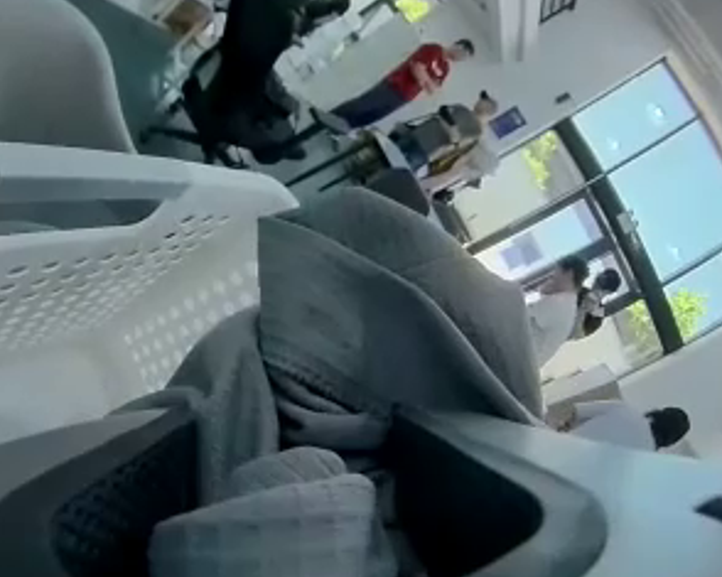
Which of pixel (175, 148) and pixel (597, 212) is at the greater distance from the camera?
Answer:
Probably pixel (597, 212).
What's the z-distance of pixel (480, 195) from the camera?
Answer:
Somewhere near 4.4 metres.
Could you estimate how far pixel (163, 77) is from the camera?
Answer:
Pixel (163, 77) sits about 1.8 metres away.
Checking: how far is pixel (487, 67) from my camera right now?
Answer:
Roughly 4.0 metres.
depth from camera for pixel (251, 38)
Answer:
1.1 metres from the camera.
How far is pixel (163, 77) away from pixel (487, 67)?
Answer:
It comes to 3.8 metres.
